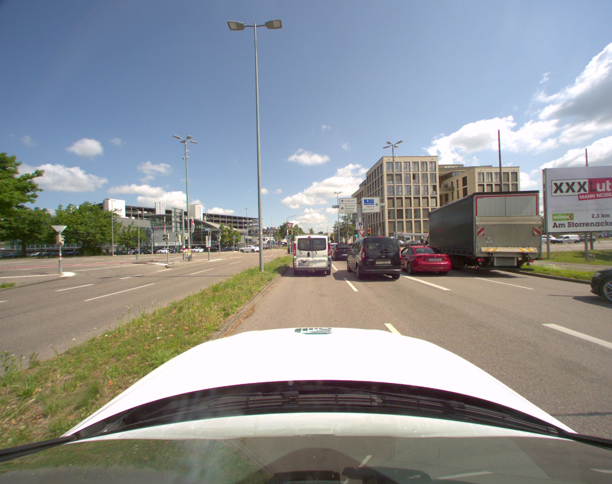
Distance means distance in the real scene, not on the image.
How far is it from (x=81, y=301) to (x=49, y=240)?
6337cm

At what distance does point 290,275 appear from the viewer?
37.2 ft

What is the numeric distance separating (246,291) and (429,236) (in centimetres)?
1426

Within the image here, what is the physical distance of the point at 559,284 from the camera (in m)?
8.17

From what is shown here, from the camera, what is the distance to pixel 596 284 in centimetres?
594

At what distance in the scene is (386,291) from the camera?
719 centimetres

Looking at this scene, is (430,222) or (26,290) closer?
(26,290)

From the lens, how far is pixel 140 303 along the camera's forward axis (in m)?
6.34

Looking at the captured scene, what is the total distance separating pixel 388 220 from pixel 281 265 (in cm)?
5999

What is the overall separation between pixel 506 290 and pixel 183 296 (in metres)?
10.2

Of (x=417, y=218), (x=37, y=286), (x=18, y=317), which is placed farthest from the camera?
(x=417, y=218)

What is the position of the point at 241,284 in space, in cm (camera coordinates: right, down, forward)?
(-231, 145, 769)

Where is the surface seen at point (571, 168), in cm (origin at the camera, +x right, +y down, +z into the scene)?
(1722, -468, 1512)

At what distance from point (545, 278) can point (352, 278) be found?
794 centimetres

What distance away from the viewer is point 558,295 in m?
6.48

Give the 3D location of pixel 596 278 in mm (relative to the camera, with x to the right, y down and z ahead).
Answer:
(7390, 975, 5912)

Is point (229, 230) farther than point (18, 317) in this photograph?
Yes

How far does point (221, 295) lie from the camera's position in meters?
6.02

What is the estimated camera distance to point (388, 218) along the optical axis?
68.1 meters

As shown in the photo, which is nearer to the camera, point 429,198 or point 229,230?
point 229,230

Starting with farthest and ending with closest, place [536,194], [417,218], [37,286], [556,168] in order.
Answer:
[417,218]
[556,168]
[37,286]
[536,194]

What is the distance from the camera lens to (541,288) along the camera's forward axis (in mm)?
7407

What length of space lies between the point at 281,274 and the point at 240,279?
2.47m
